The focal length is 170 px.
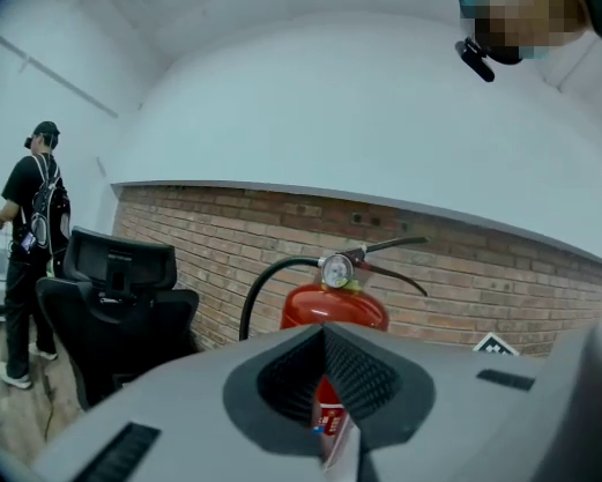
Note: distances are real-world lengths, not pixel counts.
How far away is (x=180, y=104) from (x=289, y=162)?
3.934 feet

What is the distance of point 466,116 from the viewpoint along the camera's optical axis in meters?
0.444

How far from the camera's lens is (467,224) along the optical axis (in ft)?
1.759

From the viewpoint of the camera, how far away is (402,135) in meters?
0.523

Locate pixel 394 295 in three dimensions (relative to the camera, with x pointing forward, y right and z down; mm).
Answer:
(602, 359, 215)

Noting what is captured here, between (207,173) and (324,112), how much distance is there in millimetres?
603

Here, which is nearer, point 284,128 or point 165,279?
point 165,279

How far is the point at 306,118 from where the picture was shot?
646 millimetres

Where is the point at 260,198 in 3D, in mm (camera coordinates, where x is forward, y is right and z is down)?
(832, -199, -207)

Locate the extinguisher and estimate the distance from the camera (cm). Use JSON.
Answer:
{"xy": [332, 304], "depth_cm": 17.1}

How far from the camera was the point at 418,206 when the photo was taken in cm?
51.0

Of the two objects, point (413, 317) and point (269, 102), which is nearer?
point (413, 317)

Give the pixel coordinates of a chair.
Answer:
(116,287)

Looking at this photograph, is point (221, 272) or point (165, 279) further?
point (221, 272)

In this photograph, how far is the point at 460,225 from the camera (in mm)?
547

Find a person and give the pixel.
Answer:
(32,228)

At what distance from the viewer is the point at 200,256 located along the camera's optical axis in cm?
90.2

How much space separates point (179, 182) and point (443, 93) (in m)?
1.412

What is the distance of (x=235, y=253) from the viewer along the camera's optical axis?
834 mm

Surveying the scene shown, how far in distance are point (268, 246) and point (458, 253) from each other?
0.815 m
